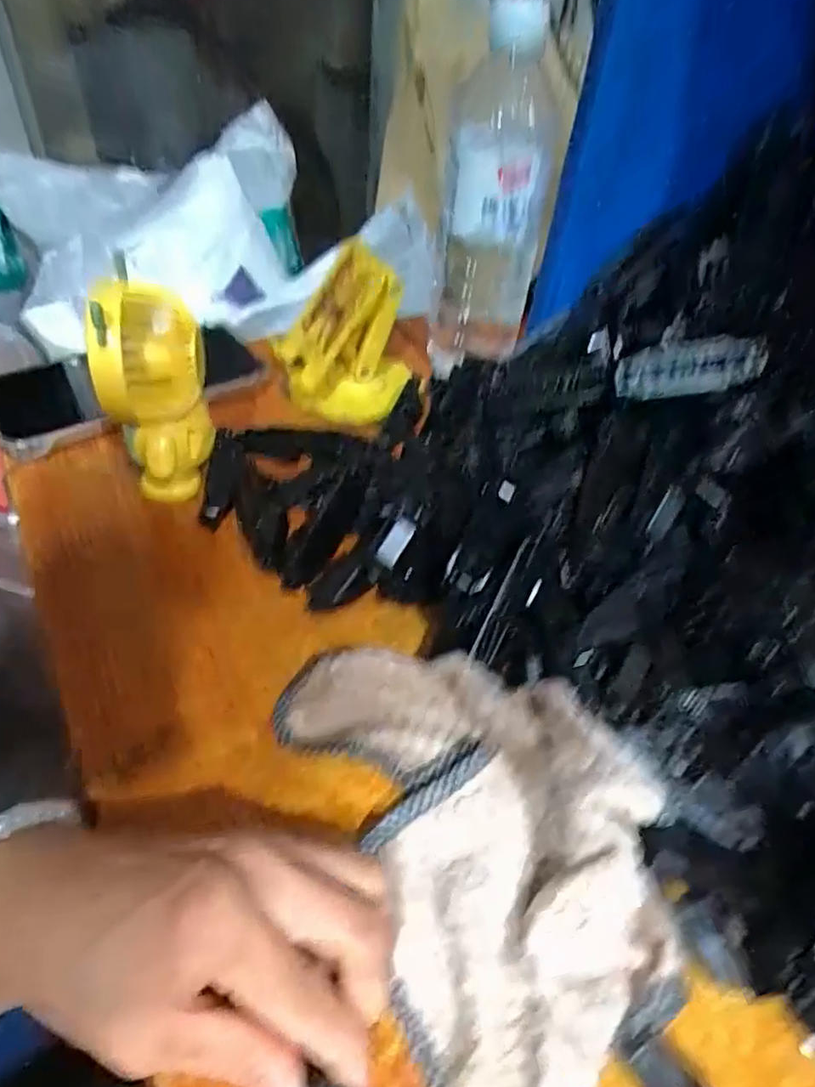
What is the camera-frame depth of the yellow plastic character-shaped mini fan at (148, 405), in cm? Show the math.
Opposite edges: (136, 281), (167, 503)
Actual size parallel to the image plane ≈ 11.7 cm
Size in the image = √((167 - 136)² + (503 - 281)²) = 224 px
Focal length ≈ 650 px
Distance from the camera = focal length · actual size / size in the image = 650 · 11.7 / 224 = 34.0 cm
